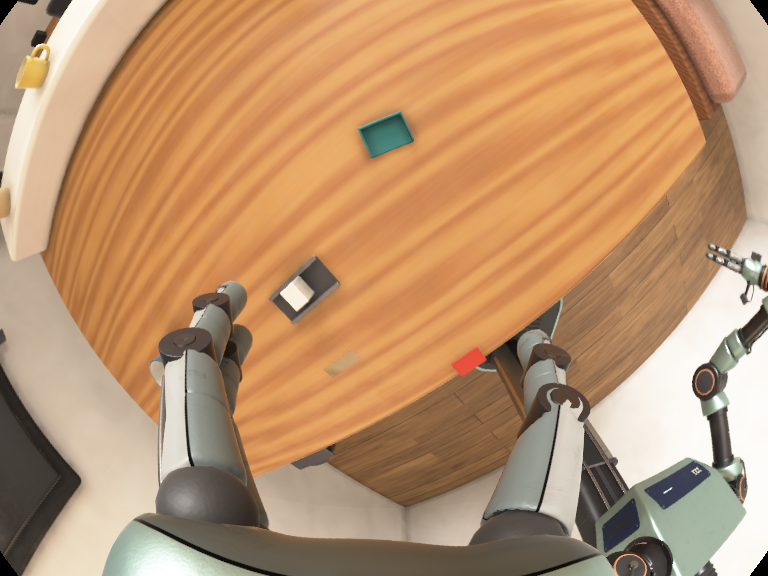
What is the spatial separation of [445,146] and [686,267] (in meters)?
2.395

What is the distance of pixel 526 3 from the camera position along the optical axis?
0.893ft

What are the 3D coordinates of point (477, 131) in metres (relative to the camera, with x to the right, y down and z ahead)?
(0.145, -0.243, 0.373)

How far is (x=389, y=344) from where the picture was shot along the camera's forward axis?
0.497 metres

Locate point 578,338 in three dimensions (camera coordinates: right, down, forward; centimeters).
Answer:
(121.4, 31.5, 144.1)

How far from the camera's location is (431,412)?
5.346 feet

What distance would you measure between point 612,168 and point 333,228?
531 millimetres

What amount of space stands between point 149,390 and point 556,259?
3.527 feet

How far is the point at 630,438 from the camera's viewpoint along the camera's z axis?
1207 millimetres

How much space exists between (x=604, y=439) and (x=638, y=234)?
143.5cm

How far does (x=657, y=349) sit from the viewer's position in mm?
1474

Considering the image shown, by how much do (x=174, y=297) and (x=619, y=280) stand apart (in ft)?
6.809

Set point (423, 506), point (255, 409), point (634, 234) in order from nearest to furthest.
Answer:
1. point (255, 409)
2. point (634, 234)
3. point (423, 506)

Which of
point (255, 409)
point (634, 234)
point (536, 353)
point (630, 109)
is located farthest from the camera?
point (634, 234)

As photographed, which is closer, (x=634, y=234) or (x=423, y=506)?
(x=634, y=234)

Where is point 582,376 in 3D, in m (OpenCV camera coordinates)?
(1.378, 0.614, 1.542)

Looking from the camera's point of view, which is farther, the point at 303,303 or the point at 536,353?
the point at 303,303

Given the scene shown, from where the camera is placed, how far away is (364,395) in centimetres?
53.9

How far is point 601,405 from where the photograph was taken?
1.600 m

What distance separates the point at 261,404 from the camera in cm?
56.3

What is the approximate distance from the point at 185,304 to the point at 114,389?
1143 mm

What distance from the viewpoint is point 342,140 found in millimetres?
385

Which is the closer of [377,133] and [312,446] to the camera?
[377,133]
